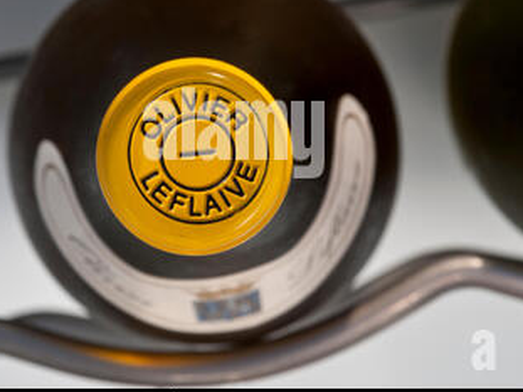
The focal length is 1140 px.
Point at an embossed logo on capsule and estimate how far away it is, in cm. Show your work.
Location: (199, 153)
Endpoints: (132, 172), (266, 135)
Size in the image = sqrt((266 - 132)**2 + (172 - 135)**2) = 139 px
Physical size ~ 2.2 cm
Distance from the camera = focal length * physical size / size in the image = 1140 * 2.2 / 139 = 18.0 cm
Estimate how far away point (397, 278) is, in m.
0.250
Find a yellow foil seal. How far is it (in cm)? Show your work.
Location: (194, 157)
Endpoints: (194, 58), (194, 254)
Size in the image = 254 - 58 = 196 px
Physical size ~ 3.1 cm
Distance from the camera = focal length * physical size / size in the image = 1140 * 3.1 / 196 = 18.0 cm
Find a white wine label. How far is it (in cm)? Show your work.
Location: (222, 290)
Endpoints: (74, 270), (360, 222)
Size in the image = sqrt((360 - 74)**2 + (270 - 222)**2) = 290 px
Physical size ~ 5.5 cm
Distance from the camera = focal length * physical size / size in the image = 1140 * 5.5 / 290 = 21.6 cm
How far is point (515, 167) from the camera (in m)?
0.241
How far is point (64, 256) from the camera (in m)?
0.221
